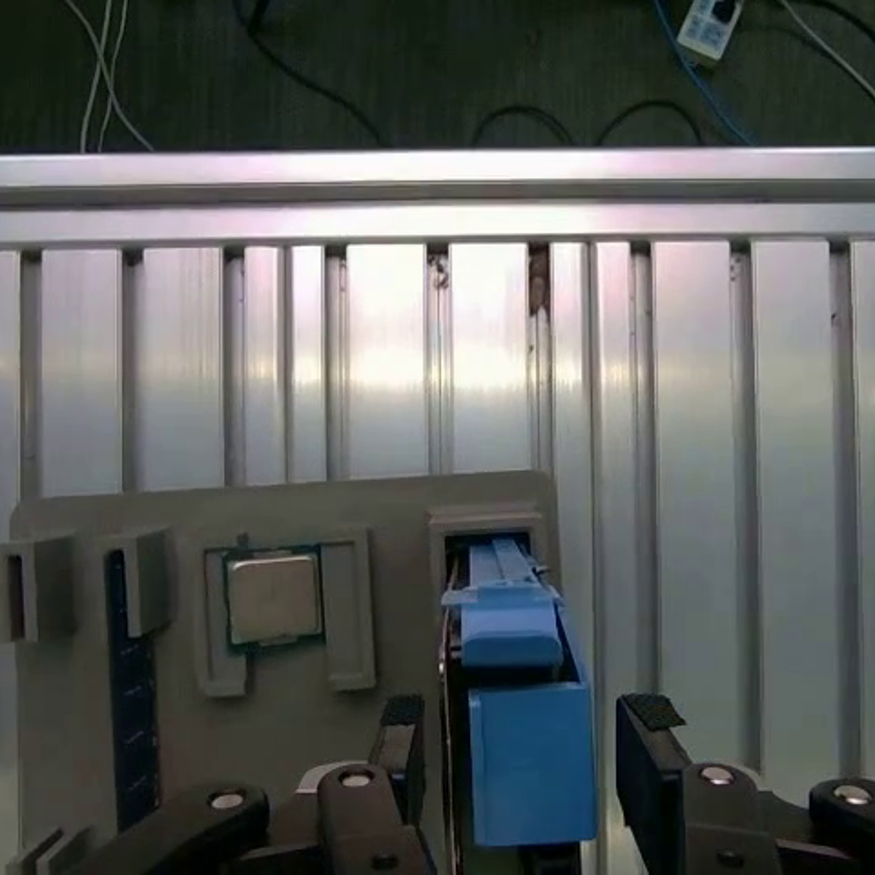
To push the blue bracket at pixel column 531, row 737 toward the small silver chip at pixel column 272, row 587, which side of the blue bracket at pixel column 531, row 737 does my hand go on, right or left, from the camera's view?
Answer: right
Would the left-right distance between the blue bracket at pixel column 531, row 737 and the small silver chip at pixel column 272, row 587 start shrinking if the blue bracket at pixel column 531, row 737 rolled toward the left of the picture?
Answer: yes
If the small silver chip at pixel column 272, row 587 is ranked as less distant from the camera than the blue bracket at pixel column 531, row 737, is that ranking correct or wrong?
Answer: wrong
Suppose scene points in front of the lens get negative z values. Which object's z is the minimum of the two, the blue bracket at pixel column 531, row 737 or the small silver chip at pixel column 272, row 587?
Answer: the small silver chip
